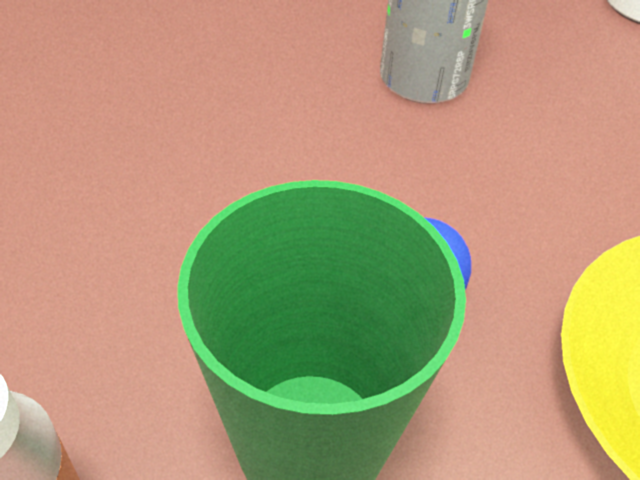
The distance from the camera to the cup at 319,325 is 30 cm.
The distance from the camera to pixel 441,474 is 30 cm.
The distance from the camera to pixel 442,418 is 32 cm.
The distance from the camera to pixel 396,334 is 28 cm.
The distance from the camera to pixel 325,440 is 22 cm.
